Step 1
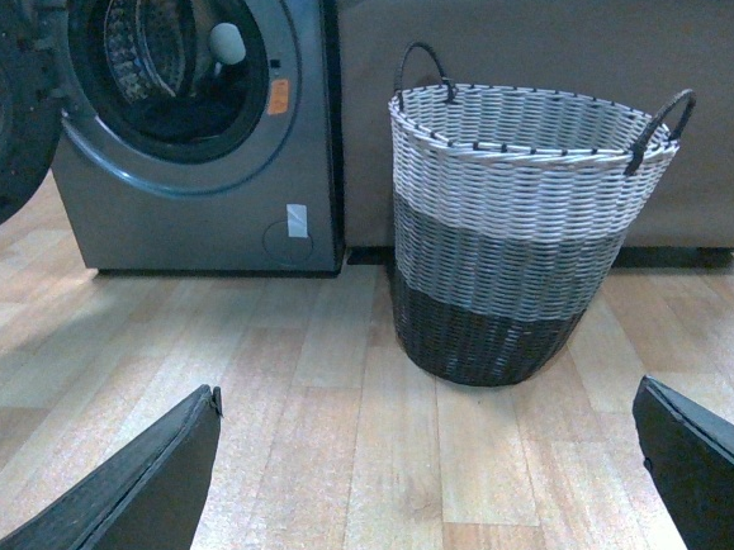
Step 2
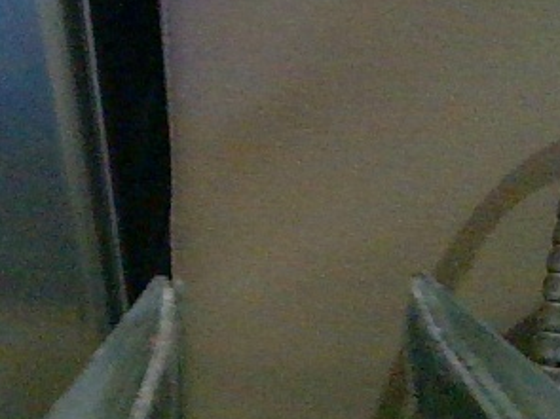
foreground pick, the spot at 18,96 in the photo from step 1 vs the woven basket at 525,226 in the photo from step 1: The woven basket at 525,226 in the photo from step 1.
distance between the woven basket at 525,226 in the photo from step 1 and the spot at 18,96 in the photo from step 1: 86.2 centimetres.
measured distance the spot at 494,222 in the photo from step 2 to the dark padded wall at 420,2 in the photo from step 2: 9.7 centimetres.
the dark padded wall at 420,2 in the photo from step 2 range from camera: 25.6 centimetres.
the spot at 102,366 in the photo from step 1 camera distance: 92.4 centimetres.
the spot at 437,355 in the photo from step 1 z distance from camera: 86.4 centimetres.
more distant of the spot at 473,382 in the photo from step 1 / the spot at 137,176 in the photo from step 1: The spot at 137,176 in the photo from step 1.
